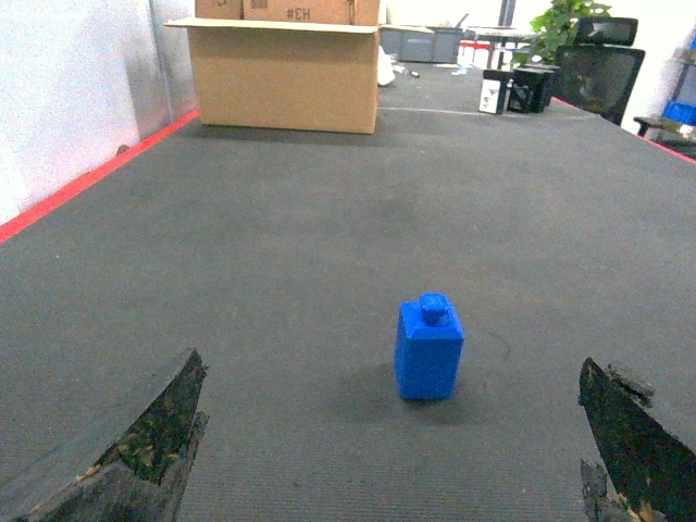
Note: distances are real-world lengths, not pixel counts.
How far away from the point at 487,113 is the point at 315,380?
4.322ft

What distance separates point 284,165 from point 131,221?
33.7 cm

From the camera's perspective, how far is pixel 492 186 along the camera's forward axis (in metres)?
0.841

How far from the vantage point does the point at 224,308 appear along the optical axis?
47.3cm

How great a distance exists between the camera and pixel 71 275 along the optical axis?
0.516m

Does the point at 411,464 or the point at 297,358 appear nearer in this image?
the point at 411,464

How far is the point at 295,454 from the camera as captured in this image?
32.5 cm

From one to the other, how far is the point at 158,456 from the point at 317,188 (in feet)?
2.407

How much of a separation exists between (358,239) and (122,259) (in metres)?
0.307

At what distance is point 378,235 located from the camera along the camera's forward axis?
637 mm

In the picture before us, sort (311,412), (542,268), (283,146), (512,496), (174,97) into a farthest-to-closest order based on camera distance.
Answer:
(174,97) > (283,146) > (542,268) > (311,412) > (512,496)

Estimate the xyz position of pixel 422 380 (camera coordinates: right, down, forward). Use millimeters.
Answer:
(53, 89, 359)

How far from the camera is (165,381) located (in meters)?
0.085

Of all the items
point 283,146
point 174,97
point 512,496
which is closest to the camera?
point 512,496

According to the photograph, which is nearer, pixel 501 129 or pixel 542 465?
pixel 542 465

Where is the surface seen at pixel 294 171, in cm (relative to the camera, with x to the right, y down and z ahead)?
(-12.6, -19.9, 86.8)

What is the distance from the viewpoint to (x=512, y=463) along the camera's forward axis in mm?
325

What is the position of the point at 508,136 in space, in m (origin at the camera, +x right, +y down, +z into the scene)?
(0.412, -0.371, 1.198)

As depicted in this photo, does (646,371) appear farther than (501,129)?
No

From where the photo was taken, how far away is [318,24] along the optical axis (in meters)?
1.030

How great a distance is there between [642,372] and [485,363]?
0.482ft

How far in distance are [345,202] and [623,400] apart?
0.670 m

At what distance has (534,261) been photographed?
1.934 feet
